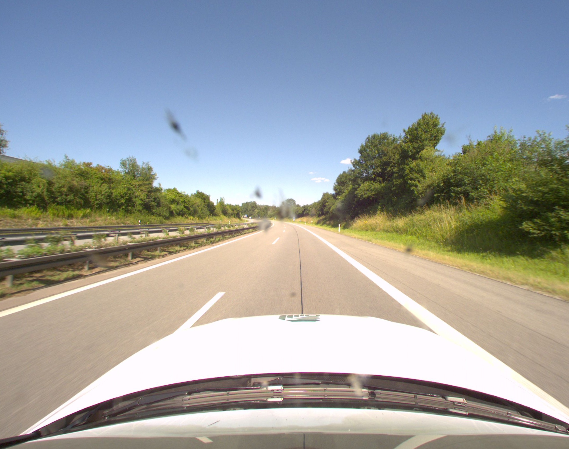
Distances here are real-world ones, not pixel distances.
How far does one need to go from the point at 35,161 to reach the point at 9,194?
222 inches

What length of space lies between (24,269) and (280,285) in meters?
5.67

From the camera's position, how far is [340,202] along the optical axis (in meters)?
52.5

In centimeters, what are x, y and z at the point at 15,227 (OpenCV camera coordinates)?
(-2113, 19, 2095)

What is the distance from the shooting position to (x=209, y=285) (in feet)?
20.4

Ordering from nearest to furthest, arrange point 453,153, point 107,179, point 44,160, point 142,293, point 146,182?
point 142,293 → point 453,153 → point 44,160 → point 107,179 → point 146,182

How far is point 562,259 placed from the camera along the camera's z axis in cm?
797

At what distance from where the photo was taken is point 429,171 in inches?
865

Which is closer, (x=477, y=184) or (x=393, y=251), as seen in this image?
(x=393, y=251)

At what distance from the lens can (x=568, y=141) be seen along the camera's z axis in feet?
26.1

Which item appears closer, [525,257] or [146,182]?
[525,257]

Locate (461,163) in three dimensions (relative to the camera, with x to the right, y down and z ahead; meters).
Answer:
(13.22, -4.51, 18.09)

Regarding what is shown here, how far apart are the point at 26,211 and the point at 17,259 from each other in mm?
23879

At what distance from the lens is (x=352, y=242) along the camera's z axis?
16.4 m

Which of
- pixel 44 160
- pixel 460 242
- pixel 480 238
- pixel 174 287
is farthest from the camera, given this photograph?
pixel 44 160

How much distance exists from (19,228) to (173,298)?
81.3 feet

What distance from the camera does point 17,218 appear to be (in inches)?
862

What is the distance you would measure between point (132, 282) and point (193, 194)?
231ft

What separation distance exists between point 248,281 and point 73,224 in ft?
94.0

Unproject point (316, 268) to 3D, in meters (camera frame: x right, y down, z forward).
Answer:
(1.02, 1.36, 7.90)

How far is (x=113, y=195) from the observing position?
3444 cm

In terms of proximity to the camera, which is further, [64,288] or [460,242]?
[460,242]

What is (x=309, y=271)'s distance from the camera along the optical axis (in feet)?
25.1
